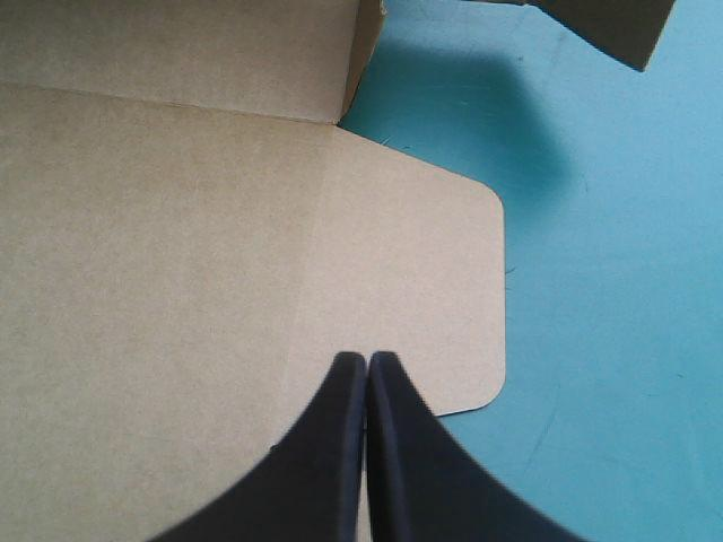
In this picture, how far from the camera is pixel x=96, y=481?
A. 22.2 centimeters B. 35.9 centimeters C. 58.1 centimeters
A. 22.2 centimeters
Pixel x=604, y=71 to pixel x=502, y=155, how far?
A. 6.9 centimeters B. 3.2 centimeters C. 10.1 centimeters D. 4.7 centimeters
C. 10.1 centimeters
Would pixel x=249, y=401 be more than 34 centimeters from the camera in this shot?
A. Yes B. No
B. No
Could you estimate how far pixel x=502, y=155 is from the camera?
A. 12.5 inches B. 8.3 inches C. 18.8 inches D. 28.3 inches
A. 12.5 inches
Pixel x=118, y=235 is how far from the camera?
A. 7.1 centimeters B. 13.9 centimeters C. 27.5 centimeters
C. 27.5 centimeters
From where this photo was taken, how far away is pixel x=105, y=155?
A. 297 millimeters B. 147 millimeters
A. 297 millimeters
